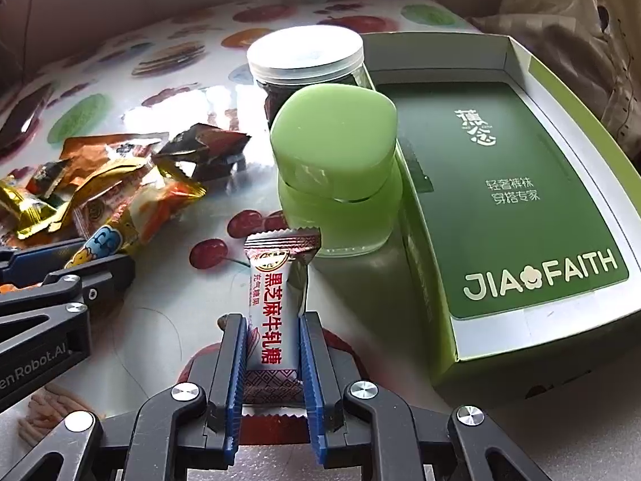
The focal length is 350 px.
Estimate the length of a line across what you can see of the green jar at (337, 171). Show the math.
True size: about 7.6 cm
Edge pixels: (330, 83), (345, 257)
Apparent size = sqrt((345 - 330)^2 + (257 - 83)^2) = 175 px
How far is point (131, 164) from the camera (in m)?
0.208
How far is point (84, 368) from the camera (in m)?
0.150
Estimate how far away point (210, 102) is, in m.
0.278
